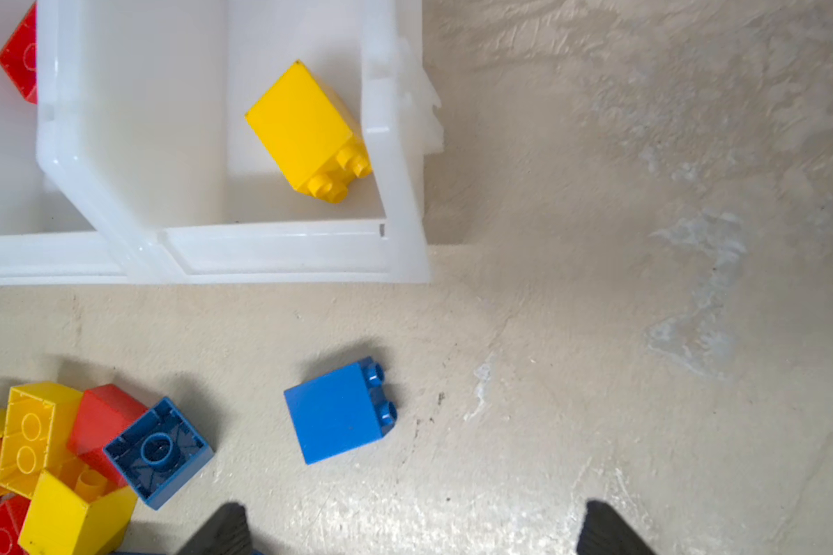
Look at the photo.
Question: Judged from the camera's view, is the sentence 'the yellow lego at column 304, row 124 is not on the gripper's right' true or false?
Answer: True

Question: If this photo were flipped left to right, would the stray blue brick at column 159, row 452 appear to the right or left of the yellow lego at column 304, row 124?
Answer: Right

